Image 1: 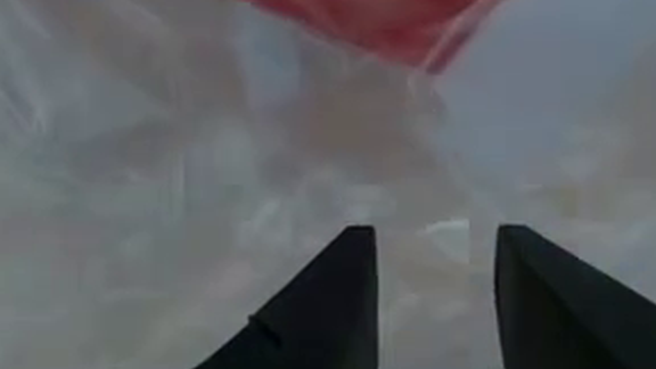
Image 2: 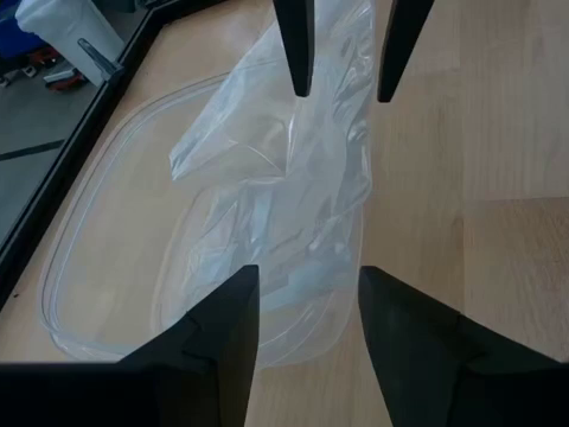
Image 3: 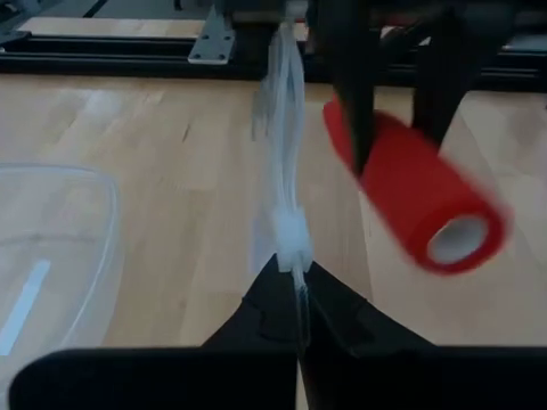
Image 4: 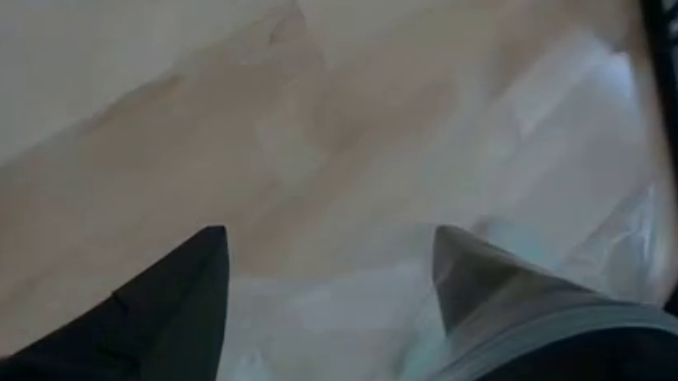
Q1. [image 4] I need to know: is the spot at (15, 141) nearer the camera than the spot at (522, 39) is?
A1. yes

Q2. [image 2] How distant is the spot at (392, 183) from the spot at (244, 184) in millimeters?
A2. Just about 96mm.

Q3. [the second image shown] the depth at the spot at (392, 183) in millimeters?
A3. The depth is 212mm.

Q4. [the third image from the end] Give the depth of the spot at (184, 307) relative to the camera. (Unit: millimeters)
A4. It's about 226mm away.

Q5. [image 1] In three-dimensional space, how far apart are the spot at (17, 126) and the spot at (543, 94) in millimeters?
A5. ~120mm

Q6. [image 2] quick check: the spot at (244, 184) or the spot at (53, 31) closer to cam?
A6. Going with the spot at (244, 184).

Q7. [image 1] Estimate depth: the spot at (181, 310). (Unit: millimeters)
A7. Depth: 182mm.

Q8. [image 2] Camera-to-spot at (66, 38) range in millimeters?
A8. Roughly 1932mm.

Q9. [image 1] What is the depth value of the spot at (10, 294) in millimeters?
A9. 181mm.

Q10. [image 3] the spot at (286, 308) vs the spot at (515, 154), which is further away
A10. The farther one is the spot at (515, 154).

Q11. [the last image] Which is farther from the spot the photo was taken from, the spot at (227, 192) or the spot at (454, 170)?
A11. Farther: the spot at (454, 170)

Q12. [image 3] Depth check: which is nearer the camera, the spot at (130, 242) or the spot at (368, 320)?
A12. The spot at (368, 320) is closer to the camera.

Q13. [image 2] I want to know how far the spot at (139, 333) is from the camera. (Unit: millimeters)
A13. It's roughly 230mm from the lens.

